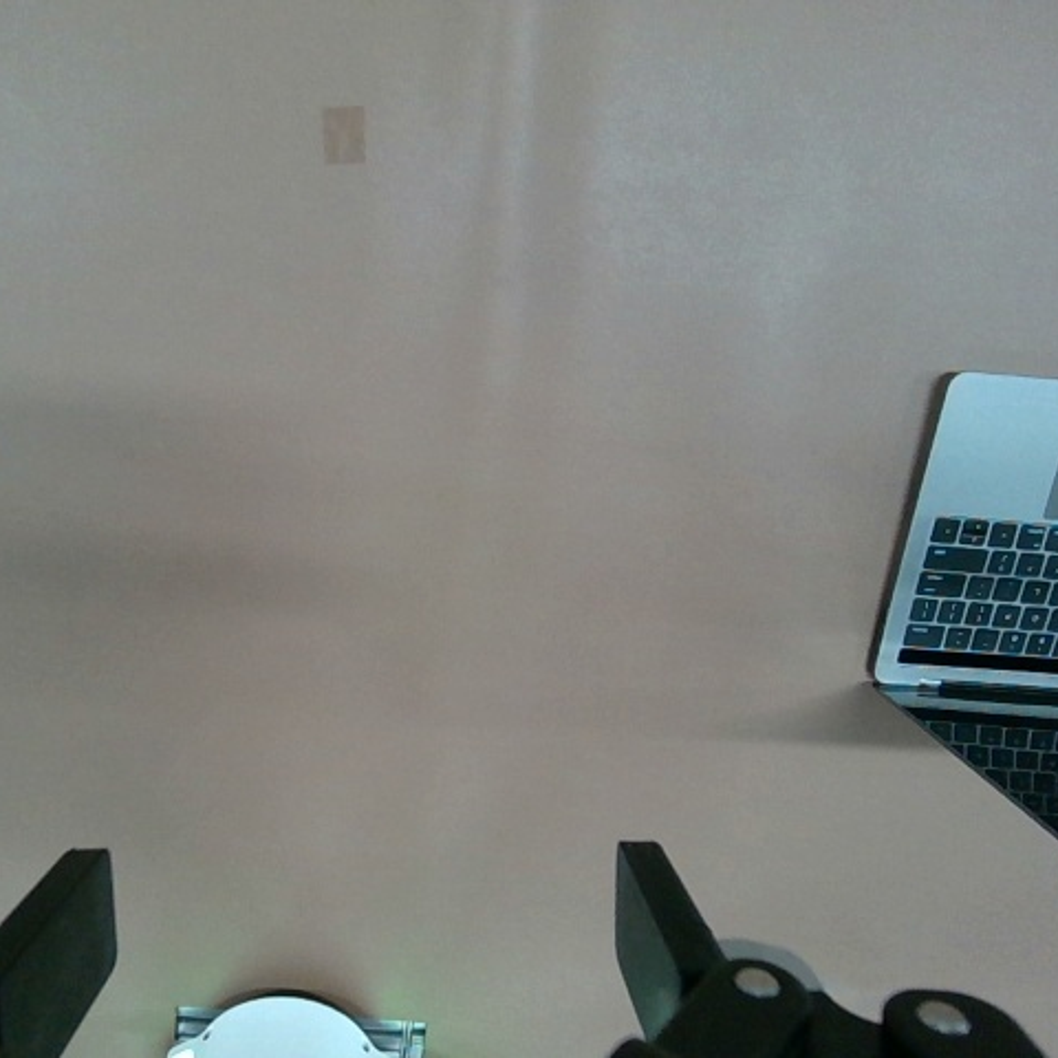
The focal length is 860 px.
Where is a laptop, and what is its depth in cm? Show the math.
Location: (997, 649)
Opposite edges: (996, 375), (996, 785)
Size in the image = 785 − 375 = 410 px
Physical size ≈ 24.5 cm
Distance = focal length × physical size ÷ size in the image = 860 × 24.5 ÷ 410 = 51.4 cm
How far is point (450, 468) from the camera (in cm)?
53.9
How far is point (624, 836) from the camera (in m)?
0.62
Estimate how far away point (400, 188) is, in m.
0.49
